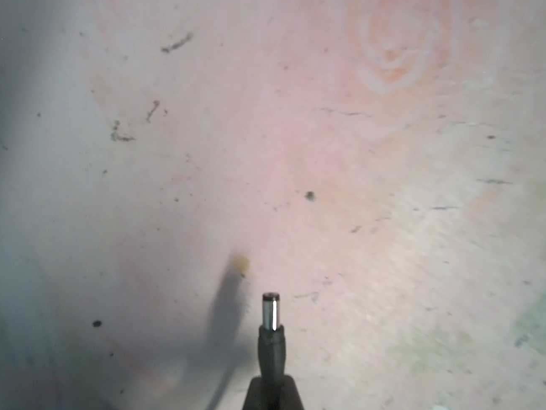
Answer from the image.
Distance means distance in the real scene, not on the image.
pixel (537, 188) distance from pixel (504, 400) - 0.086m
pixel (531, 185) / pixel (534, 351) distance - 0.067m
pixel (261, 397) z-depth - 0.079m
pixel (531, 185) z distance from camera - 0.107m
